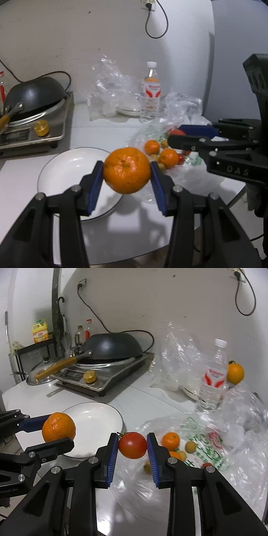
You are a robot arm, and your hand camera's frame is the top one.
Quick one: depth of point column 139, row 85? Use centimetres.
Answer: About 44.6 cm.
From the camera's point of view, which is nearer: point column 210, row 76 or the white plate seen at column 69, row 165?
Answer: The white plate seen at column 69, row 165.
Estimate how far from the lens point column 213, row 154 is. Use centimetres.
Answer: About 9.0 cm.
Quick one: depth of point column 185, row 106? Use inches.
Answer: About 15.4 in.
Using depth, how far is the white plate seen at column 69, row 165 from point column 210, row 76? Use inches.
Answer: About 43.8 in.
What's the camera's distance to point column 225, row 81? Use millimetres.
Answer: About 526 mm.
